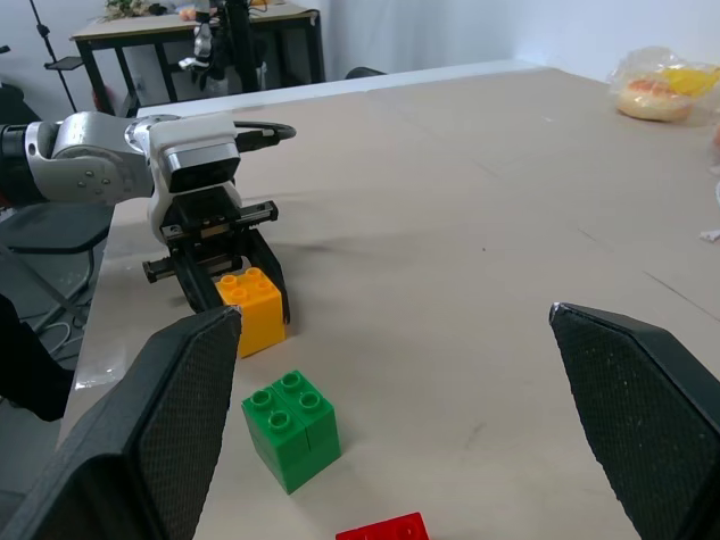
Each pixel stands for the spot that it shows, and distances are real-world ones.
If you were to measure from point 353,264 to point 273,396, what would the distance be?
162 mm

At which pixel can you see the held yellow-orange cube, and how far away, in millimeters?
[251,309], 258 millimeters

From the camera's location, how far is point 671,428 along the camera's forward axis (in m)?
0.065

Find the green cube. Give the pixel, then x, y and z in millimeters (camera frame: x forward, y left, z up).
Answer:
(289, 428), at (188, 29, -66)

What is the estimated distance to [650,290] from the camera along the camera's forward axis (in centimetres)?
30.5

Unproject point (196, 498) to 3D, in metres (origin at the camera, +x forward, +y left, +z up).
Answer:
(0.073, 0.027, -0.037)

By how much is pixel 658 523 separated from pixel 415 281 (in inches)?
10.22

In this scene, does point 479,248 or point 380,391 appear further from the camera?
point 479,248

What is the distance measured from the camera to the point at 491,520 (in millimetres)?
184

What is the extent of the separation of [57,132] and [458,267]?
0.303 metres

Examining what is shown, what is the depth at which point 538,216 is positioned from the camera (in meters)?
0.401

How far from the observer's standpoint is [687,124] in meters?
0.588

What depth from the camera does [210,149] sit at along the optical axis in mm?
257

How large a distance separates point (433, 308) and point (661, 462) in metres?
0.232

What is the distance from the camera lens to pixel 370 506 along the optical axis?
19.3 cm

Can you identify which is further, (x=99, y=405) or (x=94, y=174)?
(x=94, y=174)

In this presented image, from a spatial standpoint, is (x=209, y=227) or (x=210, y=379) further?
(x=209, y=227)

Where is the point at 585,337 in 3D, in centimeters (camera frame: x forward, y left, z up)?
(8.9, -4.4, -1.3)

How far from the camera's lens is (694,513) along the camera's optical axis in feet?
0.204
